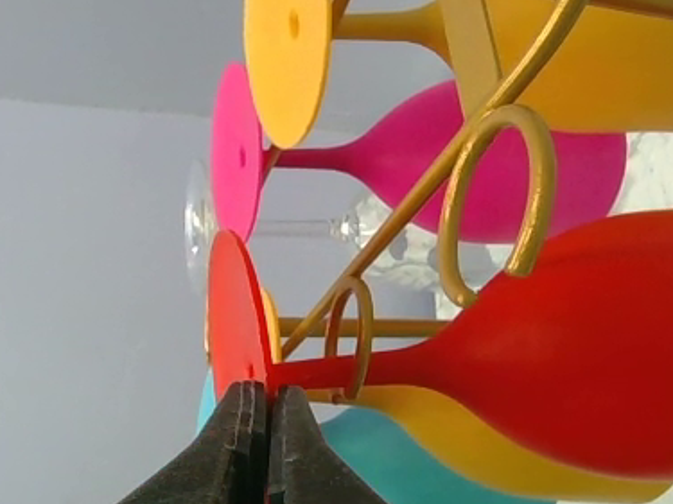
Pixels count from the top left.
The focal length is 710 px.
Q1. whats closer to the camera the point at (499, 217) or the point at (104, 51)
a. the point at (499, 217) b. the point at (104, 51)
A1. a. the point at (499, 217)

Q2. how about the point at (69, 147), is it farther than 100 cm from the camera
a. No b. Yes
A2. a. No

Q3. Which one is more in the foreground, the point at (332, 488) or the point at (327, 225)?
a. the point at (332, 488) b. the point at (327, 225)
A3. a. the point at (332, 488)

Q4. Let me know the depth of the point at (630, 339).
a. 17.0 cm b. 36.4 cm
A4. a. 17.0 cm

